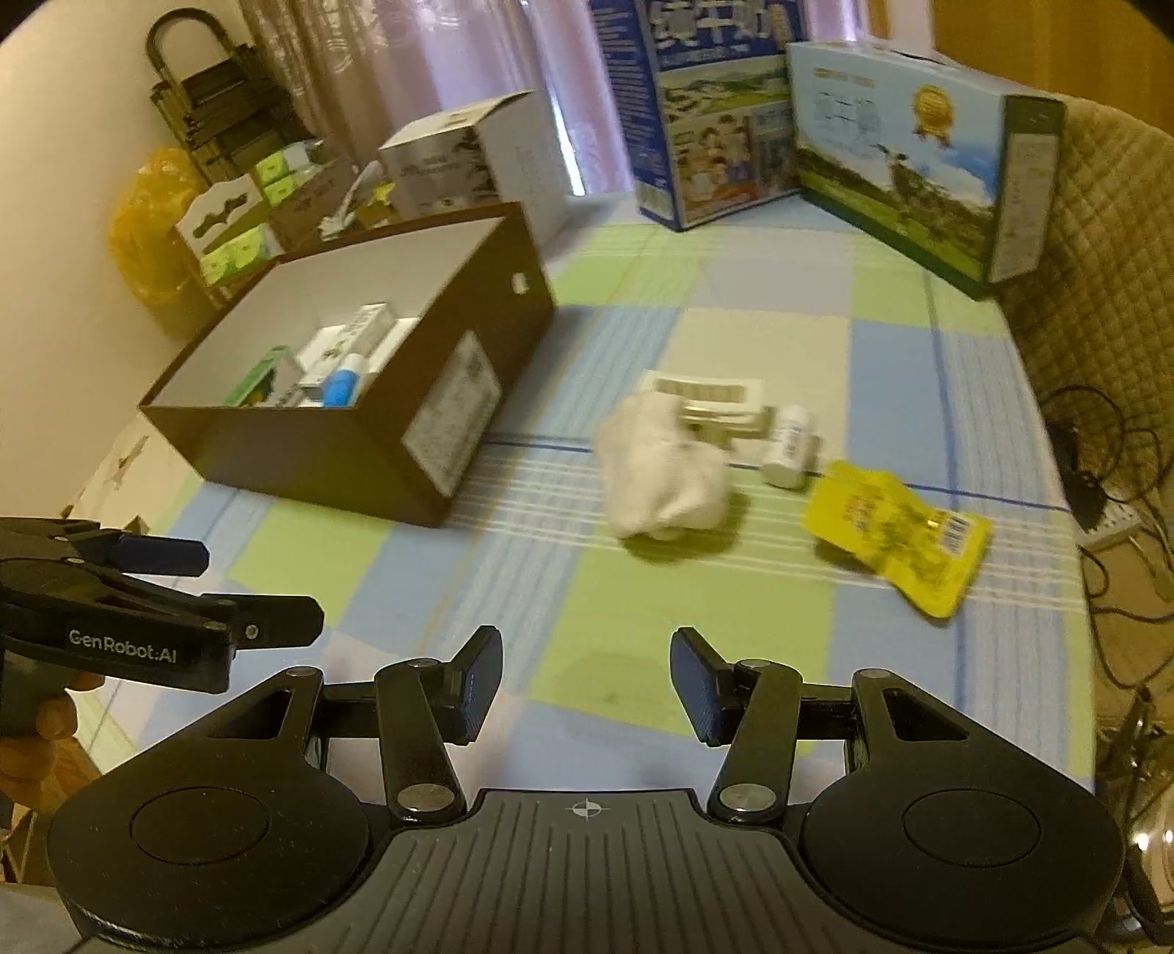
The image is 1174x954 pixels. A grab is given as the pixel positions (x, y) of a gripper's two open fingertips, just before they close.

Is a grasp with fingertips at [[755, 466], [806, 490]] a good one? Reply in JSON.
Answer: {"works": true}

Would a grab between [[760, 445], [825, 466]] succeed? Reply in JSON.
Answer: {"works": true}

